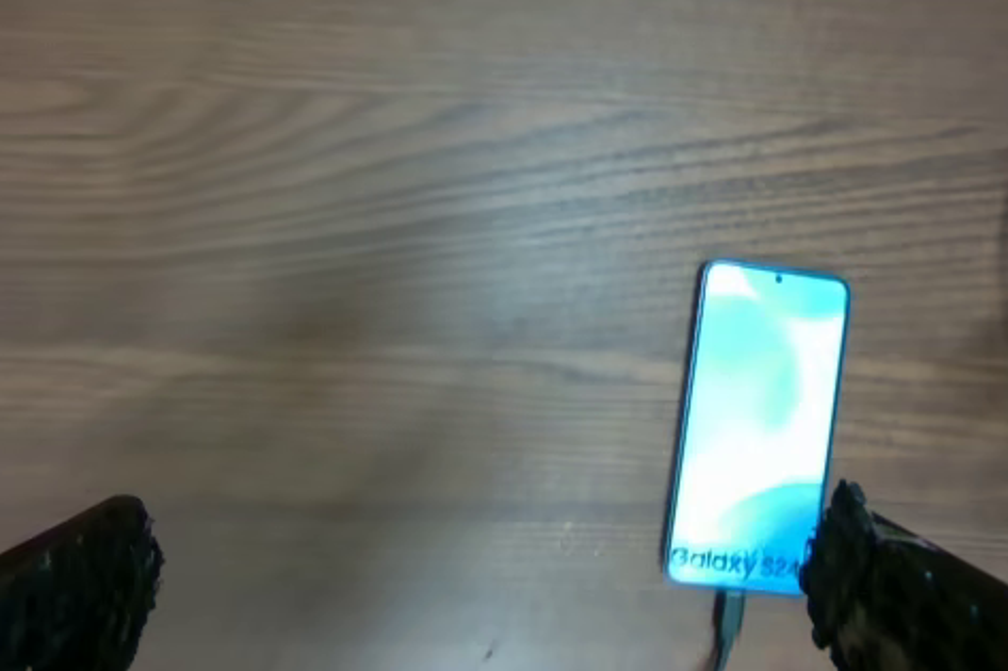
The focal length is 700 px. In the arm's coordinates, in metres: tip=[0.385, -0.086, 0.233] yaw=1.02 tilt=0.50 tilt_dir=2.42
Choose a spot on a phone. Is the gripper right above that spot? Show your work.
Phone: at (770, 333)
Going straight down, the gripper lands at: (444, 379)
Offset right in the picture ≈ 0.159 m
Offset up in the picture ≈ 0.025 m
Picture right, in the arm's axes = (cos(yaw), sin(yaw)) = (cos(1.02), sin(1.02)) = (0.523, 0.852)
Picture up, in the arm's axes = (-sin(yaw), cos(yaw)) = (-0.852, 0.523)
Move = offset right · picture right + offset up · picture up = 0.159 · (0.523, 0.852) + 0.025 · (-0.852, 0.523) = (0.062, 0.149) m
New position = tip + move = (0.385, -0.086) + (0.062, 0.149) = (0.447, 0.063) m
Distance to move = √(0.062² + 0.149²) = 0.161 m
Lined up (within 0.02 m)? 0.161 ≥ 0.02, so no
